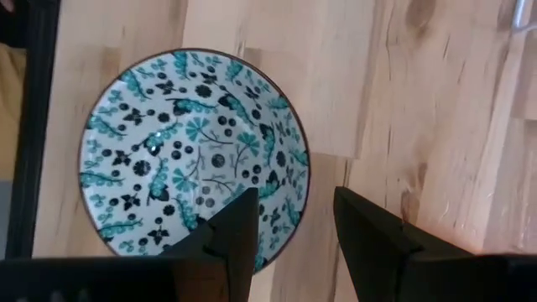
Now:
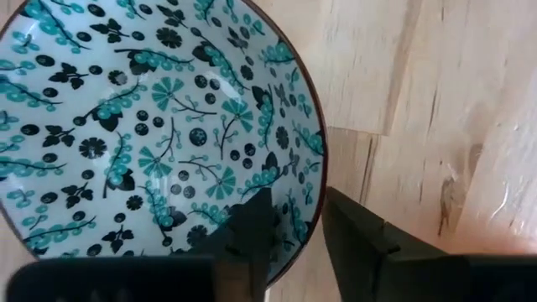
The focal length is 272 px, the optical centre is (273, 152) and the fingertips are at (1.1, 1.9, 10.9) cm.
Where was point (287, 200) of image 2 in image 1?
[285, 201]
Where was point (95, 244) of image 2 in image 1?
[143, 238]
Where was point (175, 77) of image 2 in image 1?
[204, 117]
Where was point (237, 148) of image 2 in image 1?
[247, 169]
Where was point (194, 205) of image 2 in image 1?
[213, 212]
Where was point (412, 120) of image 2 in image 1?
[375, 146]
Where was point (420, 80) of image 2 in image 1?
[379, 119]
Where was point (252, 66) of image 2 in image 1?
[260, 110]
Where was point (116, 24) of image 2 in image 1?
[171, 83]
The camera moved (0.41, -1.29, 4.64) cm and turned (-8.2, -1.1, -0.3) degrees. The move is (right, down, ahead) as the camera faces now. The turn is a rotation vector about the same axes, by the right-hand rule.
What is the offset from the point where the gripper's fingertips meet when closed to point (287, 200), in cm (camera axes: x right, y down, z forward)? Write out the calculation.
Same point in image 1: (285, 201)
Lens distortion: small
With the camera's turn undone = (285, 201) rotated by (8.2, 1.1, 0.3) degrees = (290, 162)
Parallax in y = 162 - 200 = -38 px
Pixels from centre = 162 - 152 = 10 px
Depth = (focal length * move down - pixels from centre * move ahead) / parallax = (272 * (-1.29) - 10 * 4.64) / (-38) = (-350.88 - 46.4) / (-38) = -397.28 / (-38) = 10.5 cm
Right of the camera = (x - centre x) * depth / focal length = (287 - 273) * 10.5 / 272 = 0.5 cm
Down from the camera = (y - centre y) * depth / focal length = (200 - 152) * 10.5 / 272 = 1.9 cm
From the fingertips = (right, down, depth) - fingertips = (0.5, 1.9, 10.5) - (1.1, 1.9, 10.9) = (-0.6, 0.0, -0.4) cm
Is that point where the fingertips would close? yes
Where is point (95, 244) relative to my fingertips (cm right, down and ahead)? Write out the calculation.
Same point in image 1: (143, 238)
Lens distortion: small
With the camera's turn undone = (143, 238) rotated by (8.2, 1.1, 0.3) degrees = (153, 196)
Parallax in x = 153 - 95 = 58 px
Pixels from centre = 153 - 273 = -120 px
Depth = (focal length * move right - pixels from centre * move ahead) / parallax = (272 * 0.41 - (-120) * 4.64) / 58 = (111.52 - (-556.8)) / 58 = 668.32 / 58 = 11.5 cm
Right of the camera = (x - centre x) * depth / focal length = (95 - 273) * 11.5 / 272 = -7.5 cm
Down from the camera = (y - centre y) * depth / focal length = (244 - 152) * 11.5 / 272 = 3.9 cm
From the fingertips = (right, down, depth) - fingertips = (-7.5, 3.9, 11.5) - (1.1, 1.9, 10.9) = (-8.6, 2.0, 0.6) cm
Is that point where the fingertips would close? no
